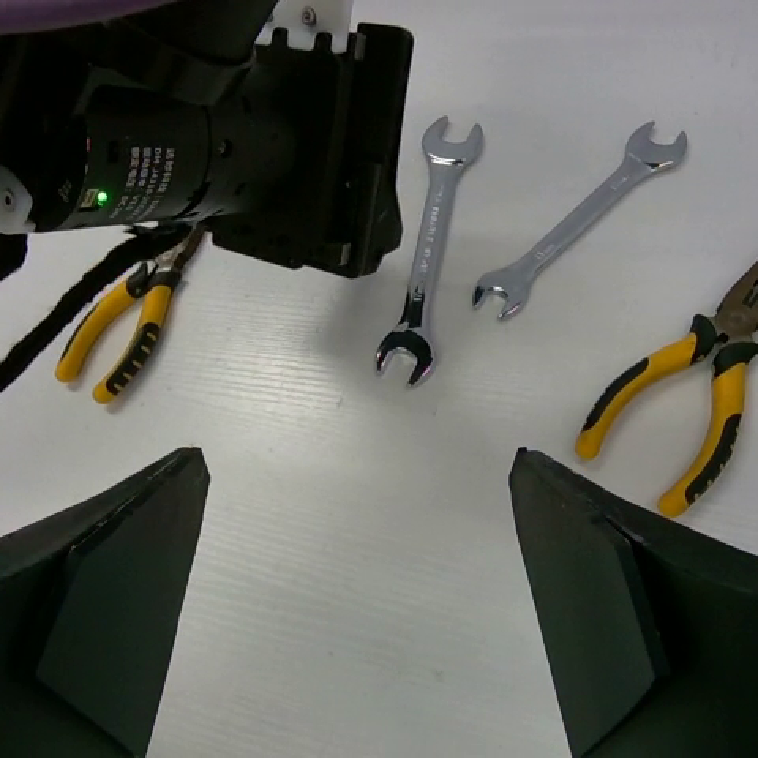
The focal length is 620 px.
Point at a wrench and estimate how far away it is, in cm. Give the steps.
Location: (646, 158)
Opposite edges: (500, 295), (659, 144)
Apparent size = √((659 - 500)² + (295 - 144)²) = 219 px
True size ≈ 12.9 cm
Distance = focal length × true size / apparent size = 620 × 12.9 / 219 = 36.5 cm
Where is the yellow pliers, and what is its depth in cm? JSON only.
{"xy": [155, 283], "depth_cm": 39.8}
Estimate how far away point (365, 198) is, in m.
0.252
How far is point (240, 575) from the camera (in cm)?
33.0
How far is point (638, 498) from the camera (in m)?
0.294
